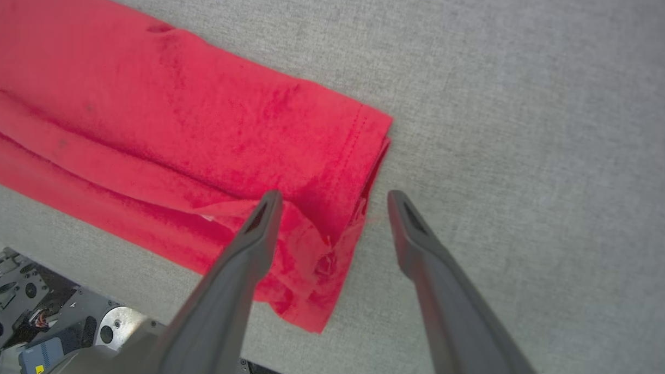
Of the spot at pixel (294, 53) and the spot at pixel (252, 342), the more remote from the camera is the spot at pixel (252, 342).
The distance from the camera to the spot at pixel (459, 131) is 13.9 centimetres.
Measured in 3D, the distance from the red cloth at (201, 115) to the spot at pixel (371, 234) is 11.4 centimetres.
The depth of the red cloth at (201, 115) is 14.4 centimetres.
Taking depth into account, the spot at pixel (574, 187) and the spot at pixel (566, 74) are 6.0 centimetres apart.
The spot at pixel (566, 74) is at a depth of 13.4 centimetres.
